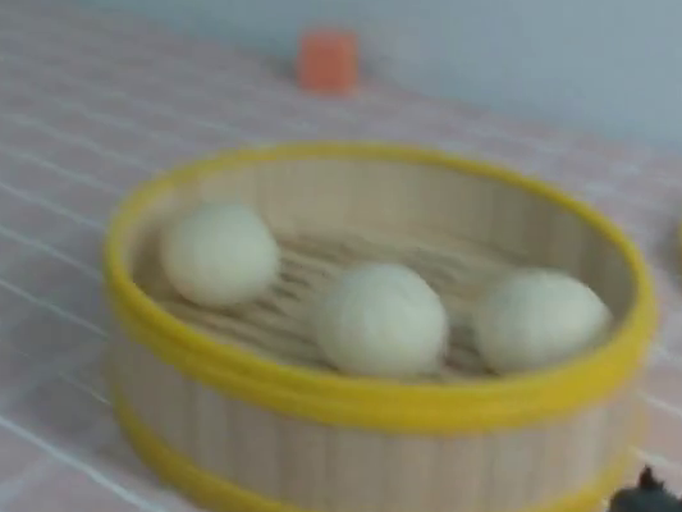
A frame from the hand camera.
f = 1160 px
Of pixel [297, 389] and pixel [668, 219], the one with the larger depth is pixel [668, 219].
